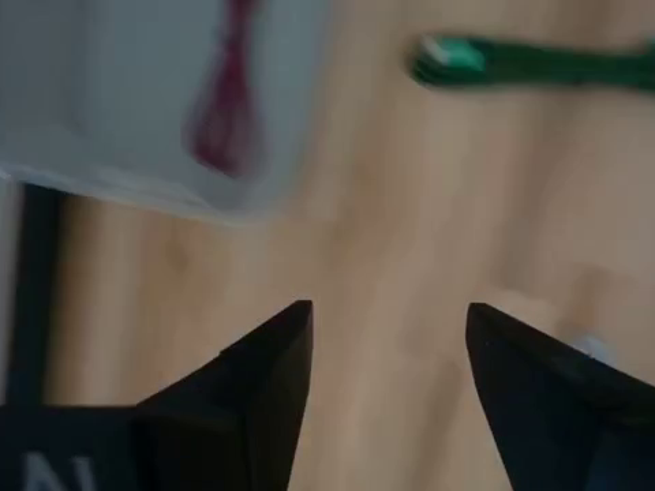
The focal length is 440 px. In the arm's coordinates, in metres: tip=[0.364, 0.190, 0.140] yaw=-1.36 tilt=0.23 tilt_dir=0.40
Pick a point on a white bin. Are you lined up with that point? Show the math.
White bin: at (62, 81)
Where the gripper would land: (388, 253)
Error right in the picture ≈ -0.174 m
Error up in the picture ≈ 0.095 m
Picture right, in the arm's axes = (cos(yaw), sin(yaw)) = (cos(-1.36), sin(-1.36)) = (0.209, -0.978)
Picture up, in the arm's axes = (-sin(yaw), cos(yaw)) = (0.978, 0.209)
Move = error right * picture right + error up * picture up = -0.174 * (0.209, -0.978) + 0.095 * (0.978, 0.209) = (0.057, 0.190) m
New position = tip + move = (0.364, 0.190) + (0.057, 0.190) = (0.421, 0.380) m
Length of the move = sqrt(0.057^2 + 0.190^2) = 0.198 m
Lined up (within 0.02 m)? 0.198 >= 0.02, so no
